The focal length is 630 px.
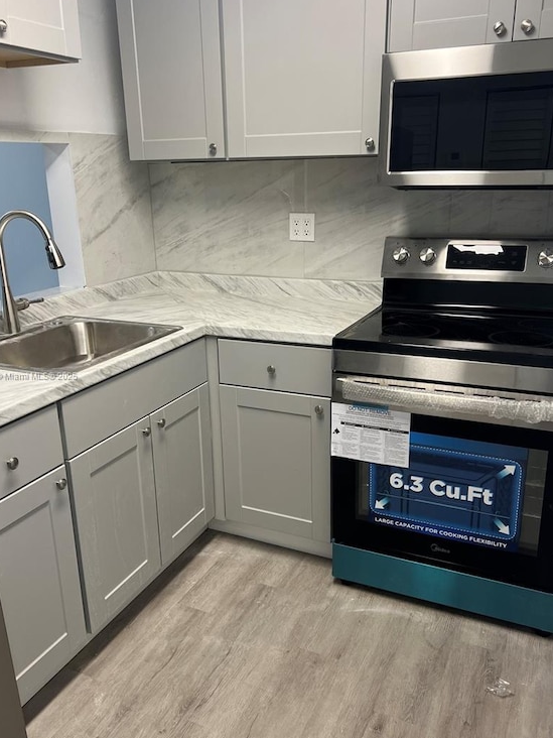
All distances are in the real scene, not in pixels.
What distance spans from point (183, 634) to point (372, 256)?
1.54 meters

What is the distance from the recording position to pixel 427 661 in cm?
189

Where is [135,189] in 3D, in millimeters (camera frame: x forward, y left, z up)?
(2761, 614, 782)

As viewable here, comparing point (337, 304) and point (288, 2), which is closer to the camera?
point (288, 2)

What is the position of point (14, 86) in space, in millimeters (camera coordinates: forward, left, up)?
(2166, 894, 965)

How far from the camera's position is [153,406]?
203 cm

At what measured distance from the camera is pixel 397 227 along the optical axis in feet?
8.00

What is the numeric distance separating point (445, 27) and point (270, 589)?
1891 millimetres

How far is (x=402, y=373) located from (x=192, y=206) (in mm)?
1377

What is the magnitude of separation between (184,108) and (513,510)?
1789 millimetres

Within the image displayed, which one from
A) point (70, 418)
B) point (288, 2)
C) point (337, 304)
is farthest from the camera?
point (337, 304)

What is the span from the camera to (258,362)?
2.20m

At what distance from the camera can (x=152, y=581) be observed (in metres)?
2.22

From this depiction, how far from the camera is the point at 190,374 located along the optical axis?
2.20 metres

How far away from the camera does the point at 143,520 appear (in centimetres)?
203

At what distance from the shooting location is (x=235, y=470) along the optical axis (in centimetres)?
238

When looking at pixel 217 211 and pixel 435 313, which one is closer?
pixel 435 313

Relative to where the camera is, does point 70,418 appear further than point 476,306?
No

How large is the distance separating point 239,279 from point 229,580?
4.10ft

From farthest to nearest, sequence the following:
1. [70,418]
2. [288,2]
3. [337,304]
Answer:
[337,304], [288,2], [70,418]

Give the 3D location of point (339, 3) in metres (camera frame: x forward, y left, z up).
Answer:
(2.03, -0.20, 1.16)

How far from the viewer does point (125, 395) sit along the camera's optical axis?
6.20 ft

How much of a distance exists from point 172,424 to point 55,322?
58cm
